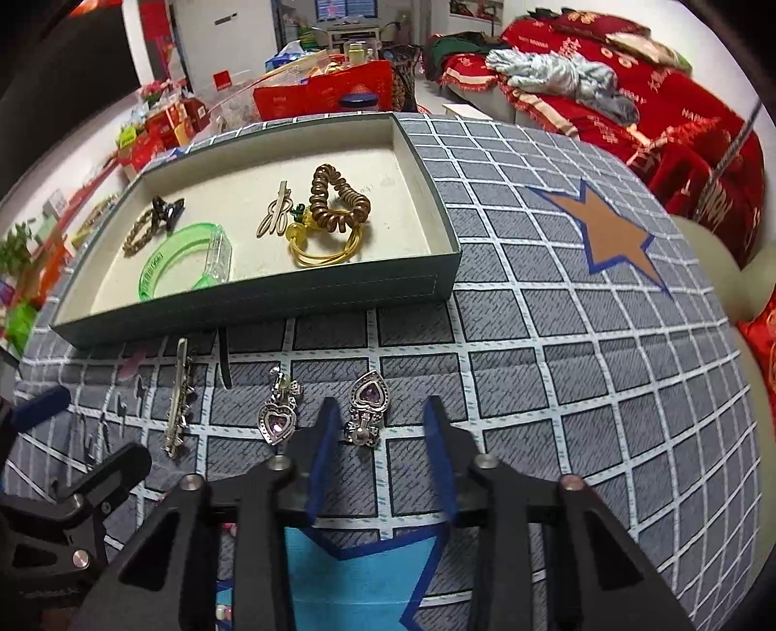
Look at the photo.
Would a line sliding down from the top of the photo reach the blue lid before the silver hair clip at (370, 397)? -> yes
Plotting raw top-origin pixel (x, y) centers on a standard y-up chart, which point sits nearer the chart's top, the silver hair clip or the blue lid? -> the silver hair clip
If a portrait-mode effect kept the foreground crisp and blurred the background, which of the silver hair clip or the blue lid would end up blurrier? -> the blue lid
